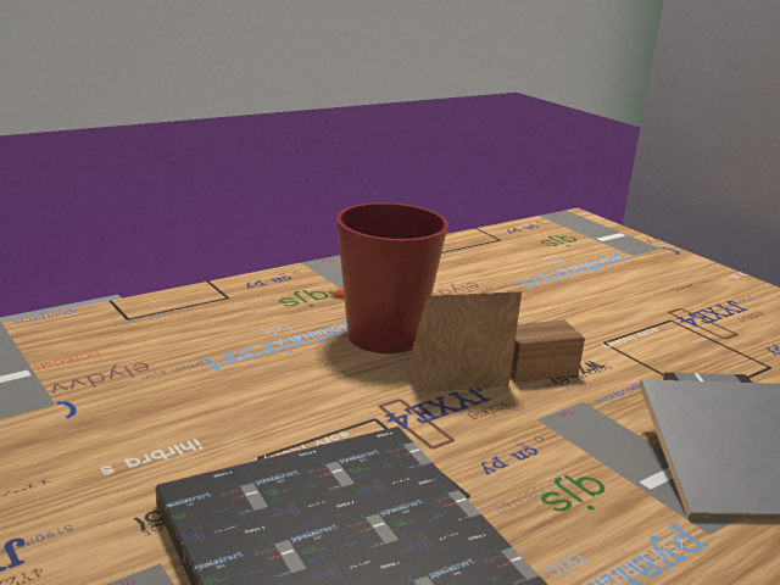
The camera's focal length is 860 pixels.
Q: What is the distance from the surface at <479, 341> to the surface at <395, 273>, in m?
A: 0.080 m
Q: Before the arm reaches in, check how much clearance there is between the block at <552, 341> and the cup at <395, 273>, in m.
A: 0.061 m
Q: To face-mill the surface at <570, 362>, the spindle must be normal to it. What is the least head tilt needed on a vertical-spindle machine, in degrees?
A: 90°
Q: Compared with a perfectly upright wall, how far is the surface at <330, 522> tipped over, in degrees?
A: 90°
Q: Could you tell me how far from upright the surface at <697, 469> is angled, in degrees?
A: 75°
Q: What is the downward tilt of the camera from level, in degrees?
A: 24°
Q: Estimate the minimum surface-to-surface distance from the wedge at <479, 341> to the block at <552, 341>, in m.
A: 0.004 m
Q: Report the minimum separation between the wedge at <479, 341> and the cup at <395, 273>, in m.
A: 0.026 m
